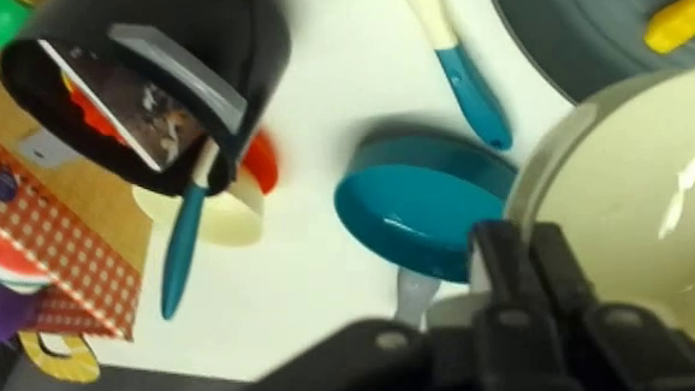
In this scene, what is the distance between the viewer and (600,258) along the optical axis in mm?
183

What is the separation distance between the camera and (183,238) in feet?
1.33

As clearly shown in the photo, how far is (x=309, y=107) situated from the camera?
478 mm

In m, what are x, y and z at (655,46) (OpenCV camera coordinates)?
(0.120, -0.058, 0.340)

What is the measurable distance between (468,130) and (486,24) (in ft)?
0.24

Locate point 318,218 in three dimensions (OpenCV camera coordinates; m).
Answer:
(-0.019, 0.014, 0.564)

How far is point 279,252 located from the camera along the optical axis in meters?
0.62

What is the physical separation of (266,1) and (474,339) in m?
0.30

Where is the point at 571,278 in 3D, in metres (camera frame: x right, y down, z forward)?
(0.036, 0.013, 0.143)

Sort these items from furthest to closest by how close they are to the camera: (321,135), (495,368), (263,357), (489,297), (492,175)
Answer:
(263,357)
(321,135)
(492,175)
(489,297)
(495,368)

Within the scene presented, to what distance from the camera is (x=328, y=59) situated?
44.2 centimetres

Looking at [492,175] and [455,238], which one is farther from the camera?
[455,238]

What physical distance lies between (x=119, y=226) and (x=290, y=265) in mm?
126

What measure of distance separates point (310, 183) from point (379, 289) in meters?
0.11

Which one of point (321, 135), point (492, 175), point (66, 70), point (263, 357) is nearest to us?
point (66, 70)

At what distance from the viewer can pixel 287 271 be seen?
0.63 metres

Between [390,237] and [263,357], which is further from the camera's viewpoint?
[263,357]

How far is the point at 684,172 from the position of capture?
0.18 meters

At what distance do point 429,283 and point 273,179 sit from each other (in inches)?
4.43

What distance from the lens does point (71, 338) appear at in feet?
1.94

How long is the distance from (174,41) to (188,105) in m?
0.03

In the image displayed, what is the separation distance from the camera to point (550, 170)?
170 millimetres
